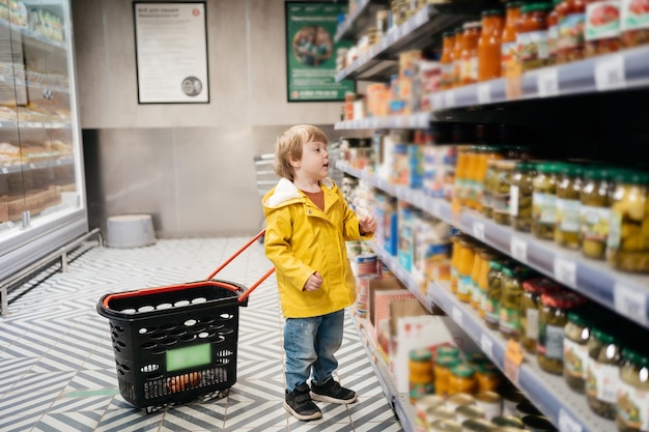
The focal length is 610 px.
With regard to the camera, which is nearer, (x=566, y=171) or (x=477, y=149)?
(x=566, y=171)

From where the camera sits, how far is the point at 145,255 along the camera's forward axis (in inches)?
264

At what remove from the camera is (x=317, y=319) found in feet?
9.08

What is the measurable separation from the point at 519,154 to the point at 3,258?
408cm

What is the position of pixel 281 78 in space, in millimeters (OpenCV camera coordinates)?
(-533, -1708, 7500)

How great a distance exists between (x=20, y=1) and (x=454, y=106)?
196 inches

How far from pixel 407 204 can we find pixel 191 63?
5.29m

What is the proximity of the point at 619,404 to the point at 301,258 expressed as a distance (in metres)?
1.54

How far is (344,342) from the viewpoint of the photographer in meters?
3.89

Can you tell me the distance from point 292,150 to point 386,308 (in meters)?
0.99

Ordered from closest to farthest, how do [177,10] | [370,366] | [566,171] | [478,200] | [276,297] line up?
[566,171] → [478,200] → [370,366] → [276,297] → [177,10]

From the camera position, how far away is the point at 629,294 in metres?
1.17

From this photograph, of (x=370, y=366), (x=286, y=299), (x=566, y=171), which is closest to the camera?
(x=566, y=171)

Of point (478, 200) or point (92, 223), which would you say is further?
point (92, 223)

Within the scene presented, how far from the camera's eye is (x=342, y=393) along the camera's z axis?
2998mm

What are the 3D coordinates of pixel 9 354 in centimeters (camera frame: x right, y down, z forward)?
(-195, 86, 375)

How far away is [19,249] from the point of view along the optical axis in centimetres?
496

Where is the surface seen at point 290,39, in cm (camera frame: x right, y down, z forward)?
(-42, -217, 746)

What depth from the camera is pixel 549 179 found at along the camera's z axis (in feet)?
5.45

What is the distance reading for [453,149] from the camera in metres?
2.17

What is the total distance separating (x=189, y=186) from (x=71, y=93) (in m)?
1.73

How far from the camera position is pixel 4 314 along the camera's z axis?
4531 millimetres

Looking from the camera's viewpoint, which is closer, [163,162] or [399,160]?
[399,160]
